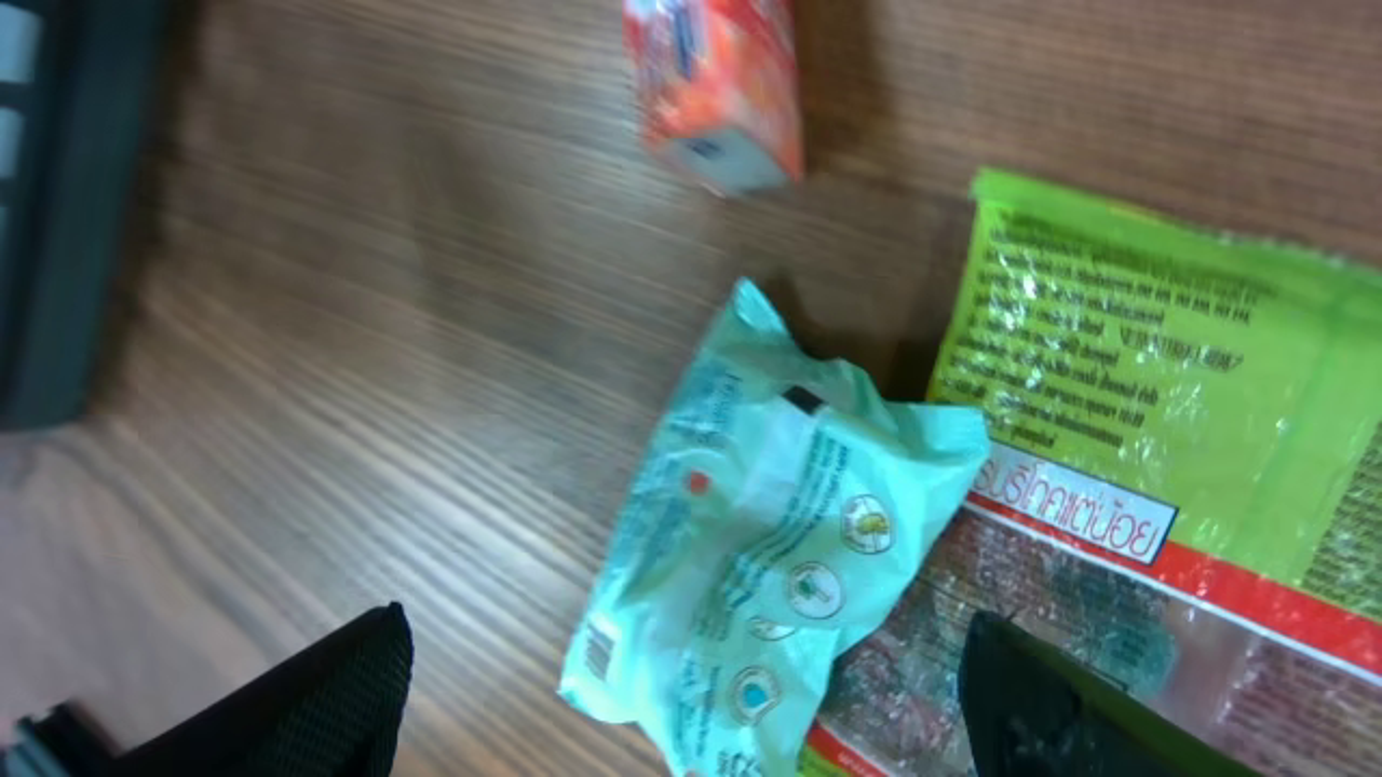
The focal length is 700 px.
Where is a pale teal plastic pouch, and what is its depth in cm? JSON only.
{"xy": [804, 478], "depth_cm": 15.5}
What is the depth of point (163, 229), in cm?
30.1
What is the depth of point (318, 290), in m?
0.262
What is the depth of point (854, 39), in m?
0.178
